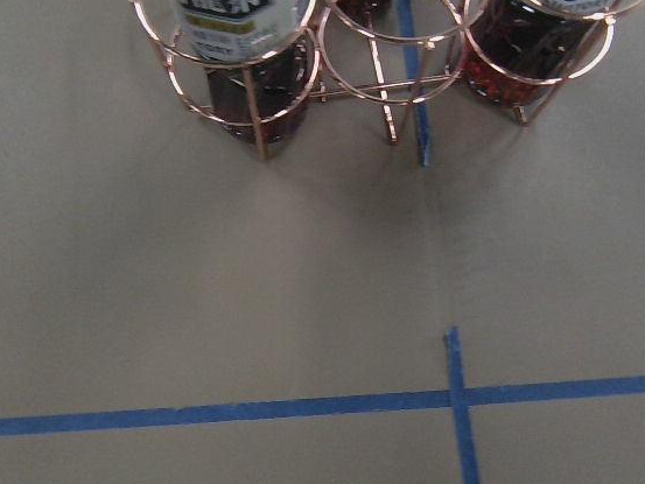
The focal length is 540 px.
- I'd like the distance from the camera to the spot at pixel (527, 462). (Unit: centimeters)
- 31.2 cm
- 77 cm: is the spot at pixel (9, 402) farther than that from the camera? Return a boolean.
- false
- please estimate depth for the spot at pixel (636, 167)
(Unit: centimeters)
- 35.7 cm
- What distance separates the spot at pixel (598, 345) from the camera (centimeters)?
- 32.8 cm
